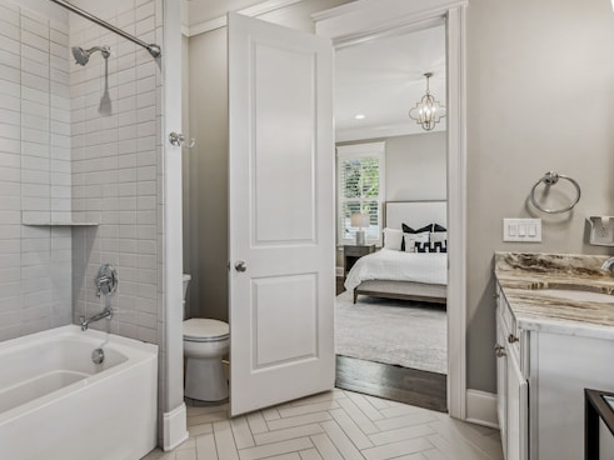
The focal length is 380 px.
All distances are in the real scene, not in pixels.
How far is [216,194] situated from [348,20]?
5.00 ft

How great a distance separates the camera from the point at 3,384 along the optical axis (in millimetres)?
1832

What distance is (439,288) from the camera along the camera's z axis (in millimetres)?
4664

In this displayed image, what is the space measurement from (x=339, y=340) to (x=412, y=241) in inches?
129

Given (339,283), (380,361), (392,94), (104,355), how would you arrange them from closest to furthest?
(104,355), (380,361), (392,94), (339,283)

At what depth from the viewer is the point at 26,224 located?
2.12 meters

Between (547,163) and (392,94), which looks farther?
(392,94)

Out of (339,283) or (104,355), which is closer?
(104,355)

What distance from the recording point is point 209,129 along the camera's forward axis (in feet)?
9.86

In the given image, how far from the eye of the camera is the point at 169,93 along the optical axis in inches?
76.6

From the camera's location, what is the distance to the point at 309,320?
245 cm

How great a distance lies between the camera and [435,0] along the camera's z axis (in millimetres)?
2237

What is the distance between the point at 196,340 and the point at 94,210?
3.31ft

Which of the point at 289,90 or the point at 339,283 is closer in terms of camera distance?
the point at 289,90

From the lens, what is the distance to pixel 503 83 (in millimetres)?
2117

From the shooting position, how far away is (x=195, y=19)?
3.04 m

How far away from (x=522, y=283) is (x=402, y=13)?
5.56ft

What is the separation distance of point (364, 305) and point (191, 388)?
9.83 ft

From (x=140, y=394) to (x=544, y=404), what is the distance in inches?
64.2

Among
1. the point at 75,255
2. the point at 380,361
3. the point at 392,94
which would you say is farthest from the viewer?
the point at 392,94

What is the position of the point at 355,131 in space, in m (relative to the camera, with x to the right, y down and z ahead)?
(0.91, -1.84, 7.21)

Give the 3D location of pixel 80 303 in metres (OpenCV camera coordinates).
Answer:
(-1.42, 0.46, 2.32)

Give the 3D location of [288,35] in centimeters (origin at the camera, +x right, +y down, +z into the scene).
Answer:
(-12, -121, 237)
